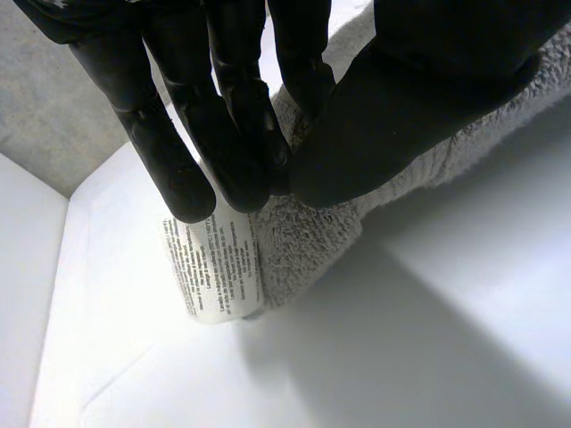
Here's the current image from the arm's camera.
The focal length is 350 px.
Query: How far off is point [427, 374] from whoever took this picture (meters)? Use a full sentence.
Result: Point [427, 374] lies at roughly 0.181 m from the camera.
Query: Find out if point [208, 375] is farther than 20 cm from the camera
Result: yes
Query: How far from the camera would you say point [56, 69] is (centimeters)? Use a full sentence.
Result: In this image, the depth of point [56, 69] is roughly 60.4 cm.
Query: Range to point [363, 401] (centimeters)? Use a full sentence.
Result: Point [363, 401] sits 18.9 cm from the camera.
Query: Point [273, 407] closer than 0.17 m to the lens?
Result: no
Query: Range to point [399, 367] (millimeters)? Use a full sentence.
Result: Point [399, 367] lies at roughly 190 mm from the camera.
